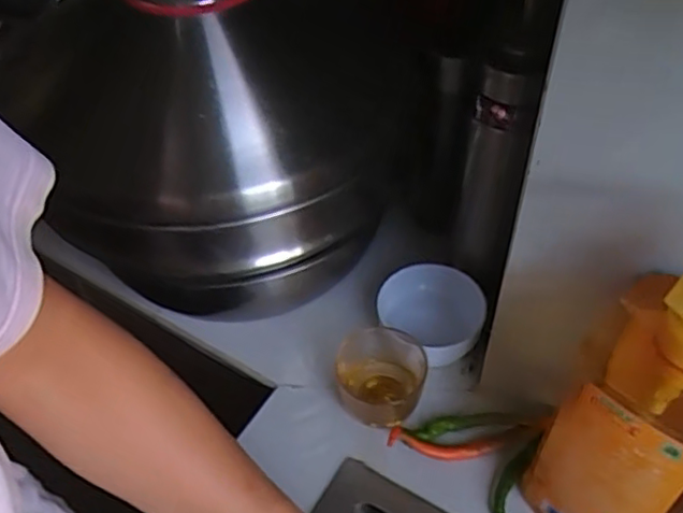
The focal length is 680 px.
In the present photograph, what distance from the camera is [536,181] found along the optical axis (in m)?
0.38

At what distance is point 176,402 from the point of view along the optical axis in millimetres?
381

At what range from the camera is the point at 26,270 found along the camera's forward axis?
1.045 ft

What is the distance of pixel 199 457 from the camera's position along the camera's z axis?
376 mm

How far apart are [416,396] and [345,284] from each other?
173 millimetres

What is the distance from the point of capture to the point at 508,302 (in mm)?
458

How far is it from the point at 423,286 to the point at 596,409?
247 millimetres

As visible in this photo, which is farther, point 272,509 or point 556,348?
point 556,348

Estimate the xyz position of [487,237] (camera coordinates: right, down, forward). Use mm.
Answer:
(122, -16, 571)

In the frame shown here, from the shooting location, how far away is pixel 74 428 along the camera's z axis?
36.2 cm

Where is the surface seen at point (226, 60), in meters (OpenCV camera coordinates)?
(-0.081, -0.137, 0.475)

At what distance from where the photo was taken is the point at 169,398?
0.38 meters

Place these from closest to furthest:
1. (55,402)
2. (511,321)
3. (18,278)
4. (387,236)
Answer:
(18,278) < (55,402) < (511,321) < (387,236)

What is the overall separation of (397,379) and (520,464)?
112mm

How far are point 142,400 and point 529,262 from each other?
0.24 metres

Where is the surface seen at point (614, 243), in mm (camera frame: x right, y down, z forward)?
(153, -7, 380)

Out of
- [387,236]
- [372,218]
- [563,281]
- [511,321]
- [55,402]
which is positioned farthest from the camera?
[387,236]

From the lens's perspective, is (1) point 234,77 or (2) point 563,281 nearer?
(2) point 563,281

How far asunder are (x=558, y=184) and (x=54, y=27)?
678 millimetres

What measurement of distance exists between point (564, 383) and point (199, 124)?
326 mm

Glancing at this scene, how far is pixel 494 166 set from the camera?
0.52m

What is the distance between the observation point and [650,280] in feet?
1.23

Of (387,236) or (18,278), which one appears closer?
(18,278)
